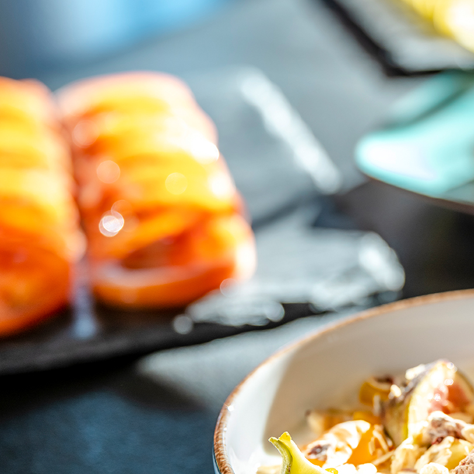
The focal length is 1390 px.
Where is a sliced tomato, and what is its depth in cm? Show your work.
Pixel: (177, 266)
Endpoints: (96, 293), (253, 242)
Apparent size = sqrt((253 - 96)^2 + (293 - 242)^2) = 165 px
Physical size: about 7.4 cm
Depth = focal length * physical size / apparent size = 1390 * 7.4 / 165 = 62.3 cm
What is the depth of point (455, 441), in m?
0.35
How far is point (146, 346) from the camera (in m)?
0.56
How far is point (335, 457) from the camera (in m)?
0.36
